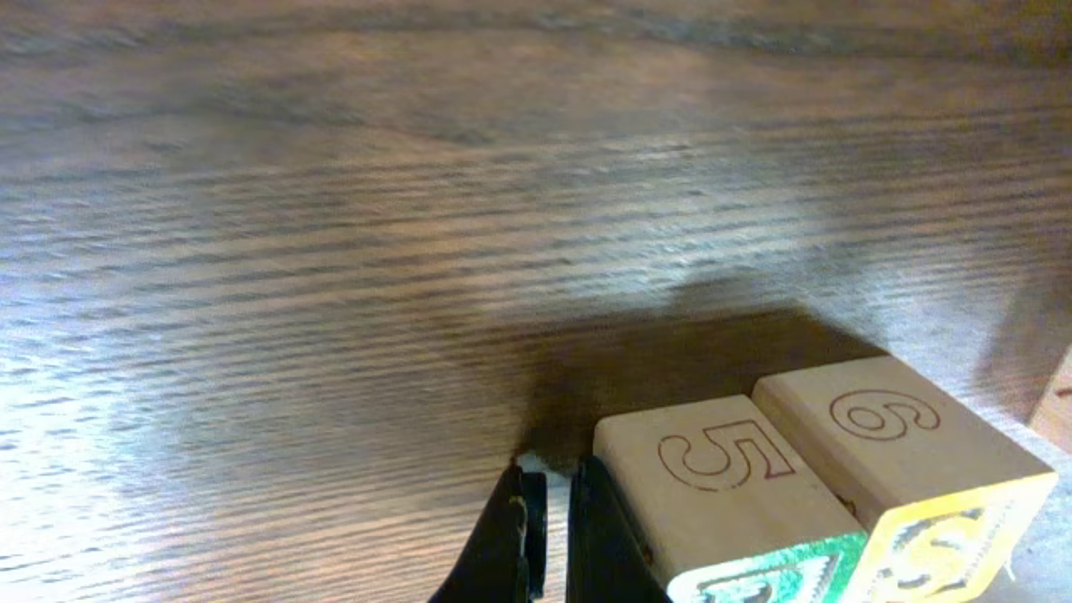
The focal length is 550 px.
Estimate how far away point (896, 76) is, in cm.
7.7
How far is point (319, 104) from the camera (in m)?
0.06
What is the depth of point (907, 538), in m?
0.08
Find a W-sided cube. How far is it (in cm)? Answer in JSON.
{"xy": [943, 488], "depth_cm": 8.0}
